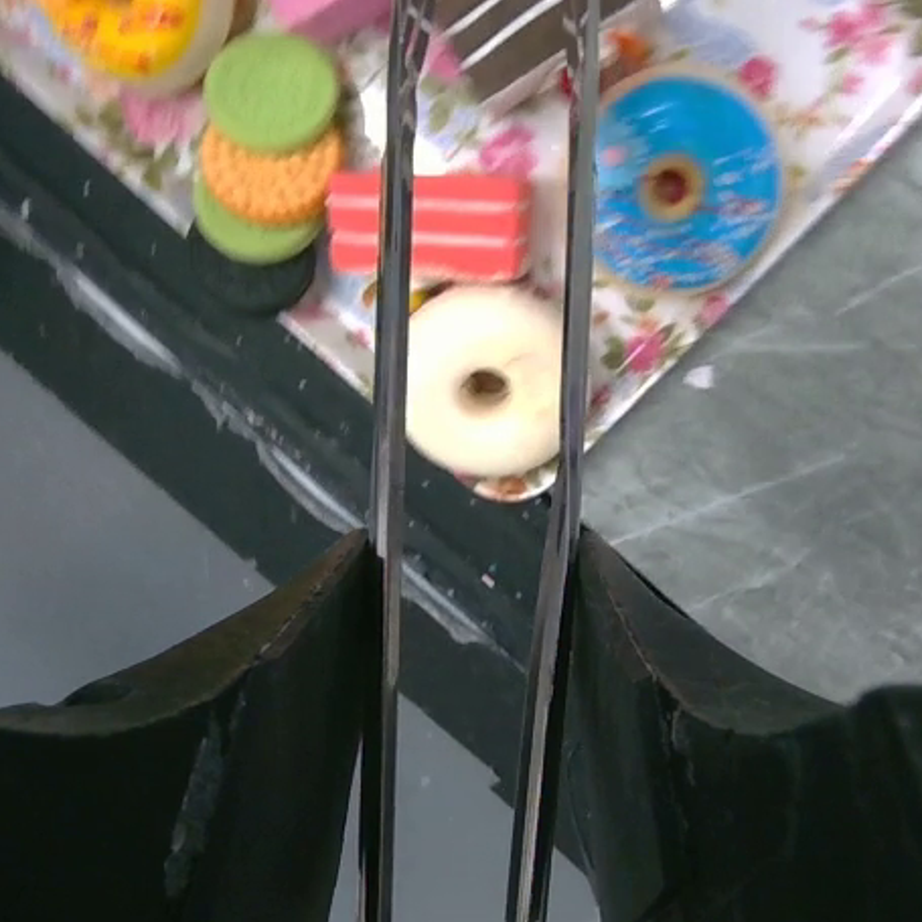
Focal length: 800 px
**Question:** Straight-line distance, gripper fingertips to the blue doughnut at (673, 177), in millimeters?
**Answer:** 142 mm.

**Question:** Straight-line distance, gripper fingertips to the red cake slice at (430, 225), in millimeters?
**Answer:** 146 mm.

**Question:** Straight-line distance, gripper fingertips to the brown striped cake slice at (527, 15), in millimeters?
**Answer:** 172 mm.

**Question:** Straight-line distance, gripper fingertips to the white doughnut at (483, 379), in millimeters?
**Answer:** 137 mm.

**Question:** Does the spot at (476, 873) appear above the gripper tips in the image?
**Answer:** No.

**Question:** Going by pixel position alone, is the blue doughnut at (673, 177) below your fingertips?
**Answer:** No.

